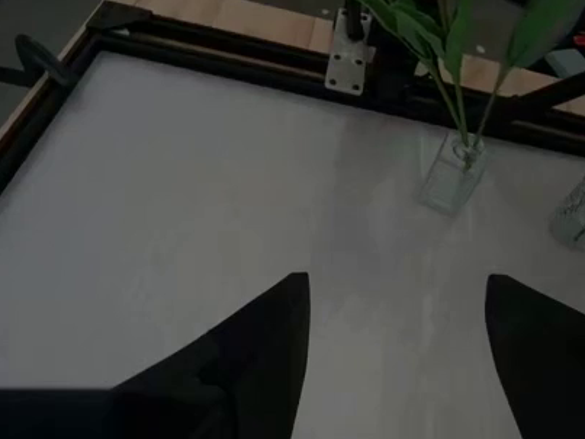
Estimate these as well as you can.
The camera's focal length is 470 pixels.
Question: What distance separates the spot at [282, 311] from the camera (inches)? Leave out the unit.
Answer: 3.3

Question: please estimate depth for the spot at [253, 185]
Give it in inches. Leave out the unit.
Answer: 20.8

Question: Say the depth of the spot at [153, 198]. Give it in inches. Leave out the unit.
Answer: 19.9

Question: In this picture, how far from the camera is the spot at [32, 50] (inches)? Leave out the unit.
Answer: 21.9

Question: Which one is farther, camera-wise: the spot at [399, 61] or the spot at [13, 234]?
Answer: spot at [399, 61]

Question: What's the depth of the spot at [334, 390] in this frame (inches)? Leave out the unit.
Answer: 16.1

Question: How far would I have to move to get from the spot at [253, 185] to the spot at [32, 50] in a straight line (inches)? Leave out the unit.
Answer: 11.2

